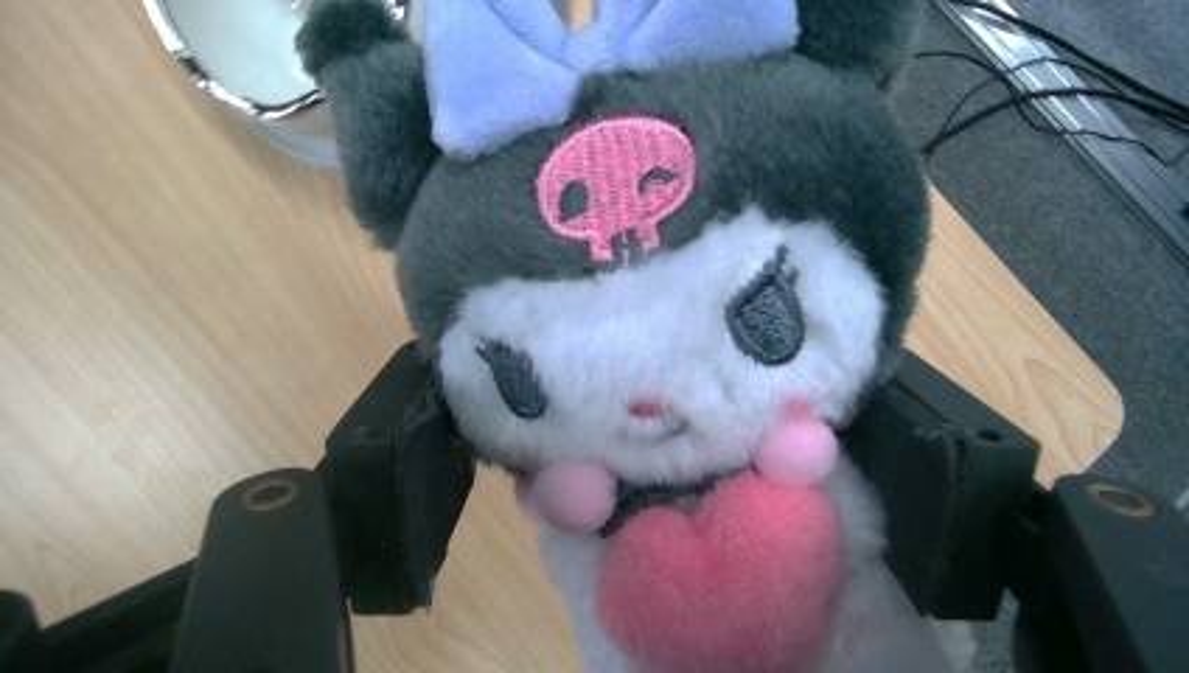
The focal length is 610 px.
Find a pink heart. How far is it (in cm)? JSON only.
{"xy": [719, 581], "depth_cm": 7.0}
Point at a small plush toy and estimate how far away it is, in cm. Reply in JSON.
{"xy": [632, 180], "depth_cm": 6.6}
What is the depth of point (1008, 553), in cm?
6.9
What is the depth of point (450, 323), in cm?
7.5
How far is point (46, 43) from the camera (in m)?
0.331
